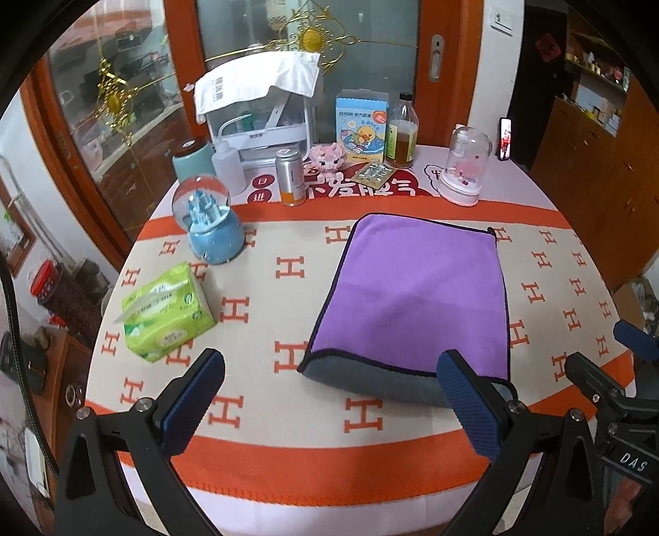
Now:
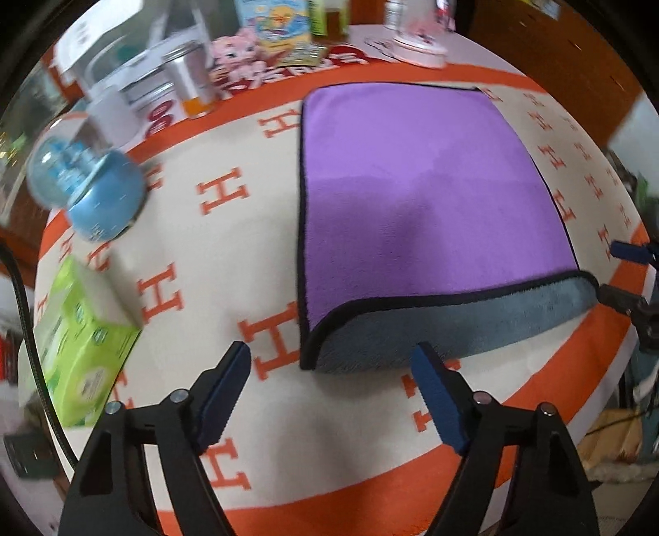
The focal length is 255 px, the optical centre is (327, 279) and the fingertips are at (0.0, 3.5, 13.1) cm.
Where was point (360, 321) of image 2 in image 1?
[329, 359]
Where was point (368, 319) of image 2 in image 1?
[333, 359]
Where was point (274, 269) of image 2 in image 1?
[303, 322]
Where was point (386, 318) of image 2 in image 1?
[343, 362]
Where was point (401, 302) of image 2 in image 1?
[355, 357]
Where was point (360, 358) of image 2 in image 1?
[325, 376]
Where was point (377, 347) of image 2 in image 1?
[335, 376]
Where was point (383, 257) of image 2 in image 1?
[358, 334]
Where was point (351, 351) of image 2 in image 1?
[321, 373]
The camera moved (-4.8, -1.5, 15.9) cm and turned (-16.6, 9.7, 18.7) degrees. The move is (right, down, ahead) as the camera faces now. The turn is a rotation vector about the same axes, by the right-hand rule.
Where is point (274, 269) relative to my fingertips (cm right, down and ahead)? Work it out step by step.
Match in image 1: (303, 322)
Lens distortion: small
Corrected for the turn = (303, 322) rotated by (16.6, -9.7, -18.7) degrees = (263, 262)
Disparity in x = 263 - 274 = -11 px
Pixels from centre = 263 - 327 = -64 px
Depth = (focal length * move right - pixels from centre * move ahead) / disparity = (255 * (-4.8) - (-64) * 15.9) / (-11) = (-1224 - (-1017.6)) / (-11) = -206.4 / (-11) = 18.8 cm
Right of the camera = (x - centre x) * depth / focal length = (274 - 327) * 18.8 / 255 = -3.9 cm
Down from the camera = (y - centre y) * depth / focal length = (269 - 279) * 18.8 / 255 = -0.7 cm
From the fingertips = (right, down, depth) - fingertips = (-3.9, -0.7, 18.8) - (0.0, 3.5, 13.1) = (-3.9, -4.2, 5.7) cm
Would the fingertips close on that exact spot? no
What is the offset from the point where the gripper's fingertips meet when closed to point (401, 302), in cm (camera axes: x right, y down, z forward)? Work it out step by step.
Match in image 1: (355, 357)
Lens distortion: small
Corrected for the turn = (355, 357) rotated by (16.6, -9.7, -18.7) degrees = (323, 276)
Disparity in x = 323 - 401 = -78 px
Pixels from centre = 323 - 327 = -4 px
Depth = (focal length * move right - pixels from centre * move ahead) / disparity = (255 * (-4.8) - (-4) * 15.9) / (-78) = (-1224 - (-63.6)) / (-78) = -1160.4 / (-78) = 14.9 cm
Right of the camera: about 4.5 cm
Down from the camera: about 1.4 cm
From the fingertips = (right, down, depth) - fingertips = (4.5, 1.4, 14.9) - (0.0, 3.5, 13.1) = (4.5, -2.1, 1.8) cm
Would the fingertips close on that exact spot? no
